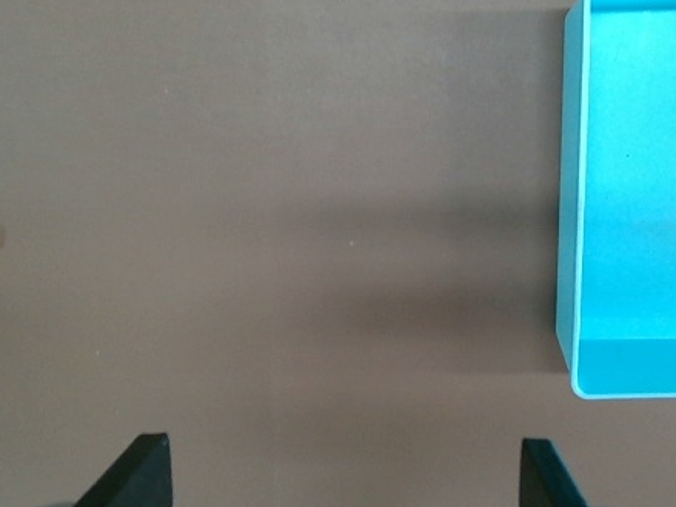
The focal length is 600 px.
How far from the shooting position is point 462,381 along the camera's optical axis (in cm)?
56.8

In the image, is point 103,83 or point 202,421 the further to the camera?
point 202,421

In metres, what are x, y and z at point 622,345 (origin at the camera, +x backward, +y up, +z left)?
(-0.527, -0.085, -0.262)

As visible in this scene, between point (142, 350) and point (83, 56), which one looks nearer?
point (83, 56)

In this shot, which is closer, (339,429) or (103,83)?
(103,83)

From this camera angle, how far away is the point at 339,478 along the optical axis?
607 millimetres

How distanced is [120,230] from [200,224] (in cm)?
7.8

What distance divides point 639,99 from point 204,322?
17.69 inches

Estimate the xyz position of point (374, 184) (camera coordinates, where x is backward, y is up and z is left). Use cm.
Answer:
(-53.8, 6.3, -3.4)

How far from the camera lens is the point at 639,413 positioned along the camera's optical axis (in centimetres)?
55.2

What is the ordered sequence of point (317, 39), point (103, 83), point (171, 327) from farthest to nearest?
point (171, 327), point (103, 83), point (317, 39)

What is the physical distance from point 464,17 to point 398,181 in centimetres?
15.2

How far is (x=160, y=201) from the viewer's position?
1.861 feet

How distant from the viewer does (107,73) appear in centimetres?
54.8

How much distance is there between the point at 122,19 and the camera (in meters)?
0.54

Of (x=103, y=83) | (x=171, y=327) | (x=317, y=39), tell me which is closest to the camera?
(x=317, y=39)

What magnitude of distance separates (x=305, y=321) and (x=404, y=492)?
203 mm

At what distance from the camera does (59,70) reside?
553 millimetres

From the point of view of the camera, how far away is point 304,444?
604 millimetres

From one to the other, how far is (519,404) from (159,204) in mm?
391

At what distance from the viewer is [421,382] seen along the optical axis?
0.57m

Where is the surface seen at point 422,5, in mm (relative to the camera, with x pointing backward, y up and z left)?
(-499, 212, -73)

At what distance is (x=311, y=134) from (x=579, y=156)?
0.23 metres
